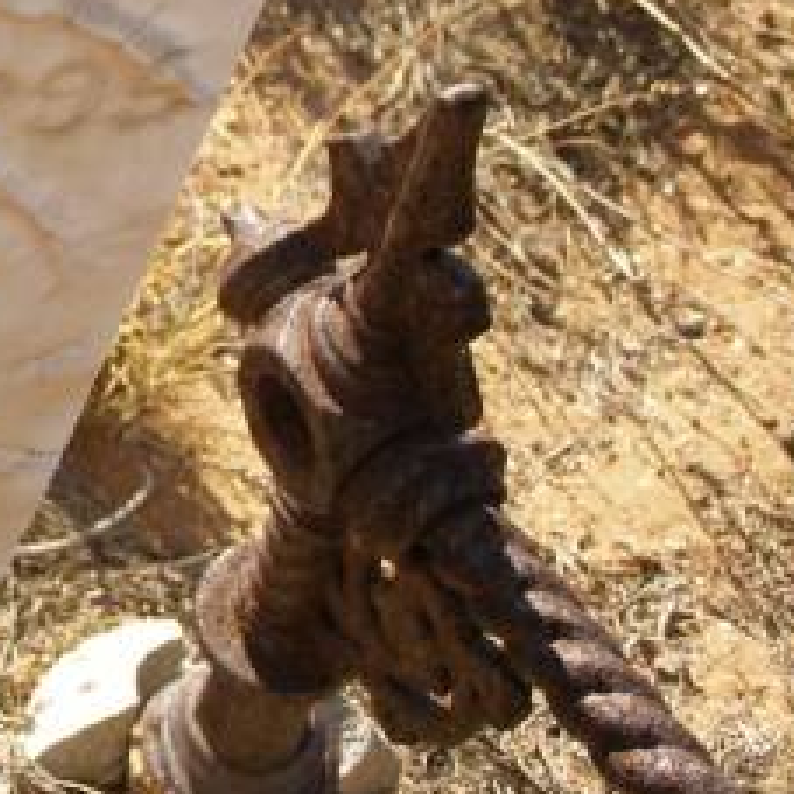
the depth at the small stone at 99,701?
roughly 238.2 cm
